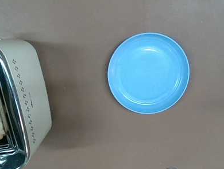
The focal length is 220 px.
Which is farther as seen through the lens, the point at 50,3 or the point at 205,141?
the point at 205,141

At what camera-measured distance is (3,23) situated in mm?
535

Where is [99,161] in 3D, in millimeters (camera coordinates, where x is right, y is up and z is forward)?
(-36, -212, 612)

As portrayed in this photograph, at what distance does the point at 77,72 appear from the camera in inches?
22.03

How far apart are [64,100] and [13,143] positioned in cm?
18.9

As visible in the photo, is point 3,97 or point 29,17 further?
point 29,17

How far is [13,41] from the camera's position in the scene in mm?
463

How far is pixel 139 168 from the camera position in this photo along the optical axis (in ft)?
2.023

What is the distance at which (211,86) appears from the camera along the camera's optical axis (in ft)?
1.862

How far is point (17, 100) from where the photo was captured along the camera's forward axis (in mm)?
395

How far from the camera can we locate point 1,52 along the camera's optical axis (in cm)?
38.1

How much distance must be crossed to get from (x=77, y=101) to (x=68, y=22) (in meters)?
0.196

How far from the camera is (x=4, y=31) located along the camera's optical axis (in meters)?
0.538

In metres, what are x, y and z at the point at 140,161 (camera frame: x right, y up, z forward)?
(0.079, -0.213, 0.612)

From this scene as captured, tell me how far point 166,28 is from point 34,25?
1.040 ft

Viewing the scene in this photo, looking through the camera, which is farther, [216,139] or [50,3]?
[216,139]

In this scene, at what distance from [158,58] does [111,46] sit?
0.384 feet
